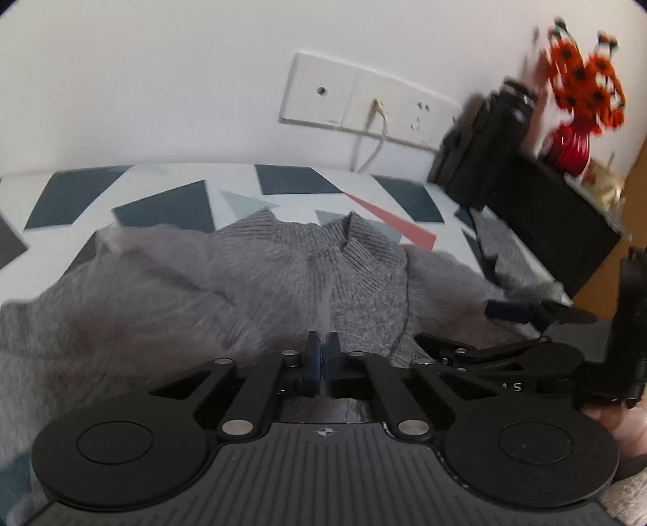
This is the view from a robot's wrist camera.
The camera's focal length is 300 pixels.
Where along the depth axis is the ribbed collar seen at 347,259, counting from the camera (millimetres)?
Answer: About 263mm
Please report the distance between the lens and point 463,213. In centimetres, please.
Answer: About 46.4cm
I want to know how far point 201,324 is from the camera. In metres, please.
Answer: About 0.173m
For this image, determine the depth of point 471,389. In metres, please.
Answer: About 0.077m
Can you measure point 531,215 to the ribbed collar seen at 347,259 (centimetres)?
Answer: About 43.7cm
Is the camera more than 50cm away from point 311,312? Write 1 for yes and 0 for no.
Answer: 0
